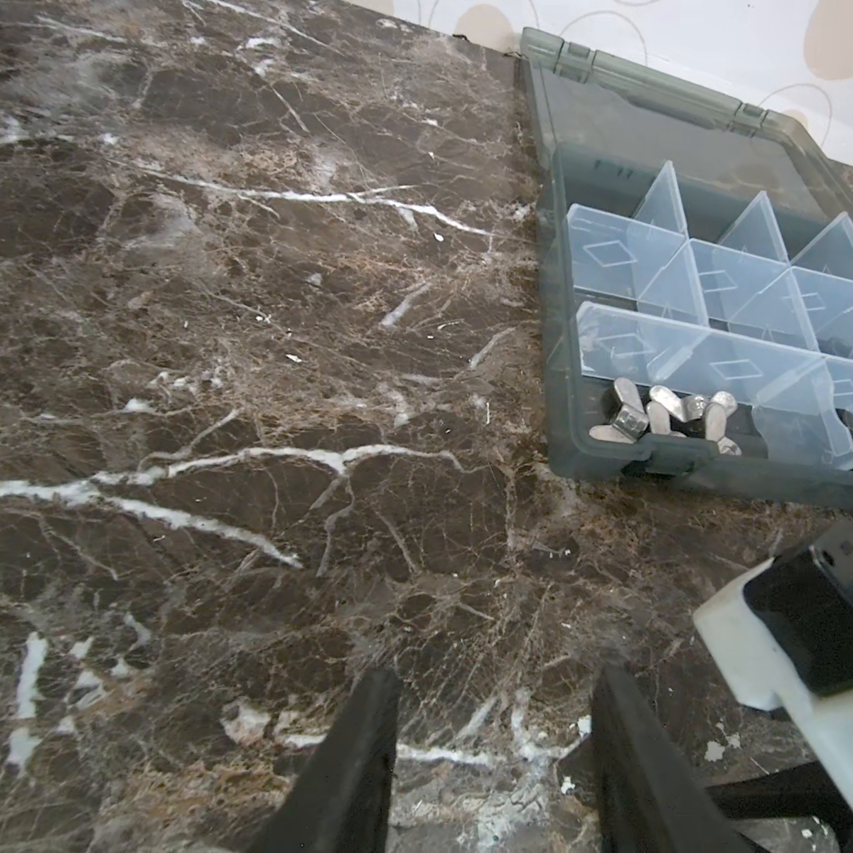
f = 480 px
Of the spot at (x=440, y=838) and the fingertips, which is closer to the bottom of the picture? the spot at (x=440, y=838)
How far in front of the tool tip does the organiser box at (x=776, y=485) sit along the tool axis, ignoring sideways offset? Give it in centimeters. 15 cm
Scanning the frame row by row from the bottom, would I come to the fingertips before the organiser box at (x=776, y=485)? yes
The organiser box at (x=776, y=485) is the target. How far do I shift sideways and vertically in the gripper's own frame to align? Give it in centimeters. 15 cm right; 5 cm down
